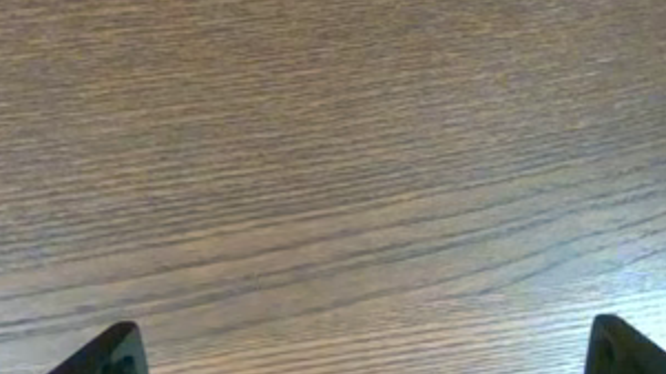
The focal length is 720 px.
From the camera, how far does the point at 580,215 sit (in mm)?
221

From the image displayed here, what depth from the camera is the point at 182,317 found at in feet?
0.71

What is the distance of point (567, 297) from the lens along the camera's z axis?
0.746ft

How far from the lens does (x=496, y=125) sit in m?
0.21

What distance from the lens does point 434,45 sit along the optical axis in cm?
20.4

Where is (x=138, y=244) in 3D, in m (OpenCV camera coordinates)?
(-0.055, 0.016, 0.209)

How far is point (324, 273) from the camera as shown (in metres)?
0.22

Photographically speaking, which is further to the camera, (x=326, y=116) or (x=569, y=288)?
(x=569, y=288)

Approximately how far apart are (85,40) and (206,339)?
0.302 ft

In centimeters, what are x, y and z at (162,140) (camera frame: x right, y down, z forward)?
(-4.7, -1.3, 20.3)

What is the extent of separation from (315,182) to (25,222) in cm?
8.1

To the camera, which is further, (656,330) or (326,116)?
(656,330)

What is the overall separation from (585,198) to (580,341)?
4.7 centimetres

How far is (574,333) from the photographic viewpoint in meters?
0.23

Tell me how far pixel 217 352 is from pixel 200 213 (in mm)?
43

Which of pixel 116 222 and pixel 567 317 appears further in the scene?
pixel 567 317

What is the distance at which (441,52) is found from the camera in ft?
0.67

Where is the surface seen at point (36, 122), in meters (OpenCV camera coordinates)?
(-0.080, -0.018, 0.198)

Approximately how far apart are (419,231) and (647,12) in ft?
0.31

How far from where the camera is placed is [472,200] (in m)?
0.22
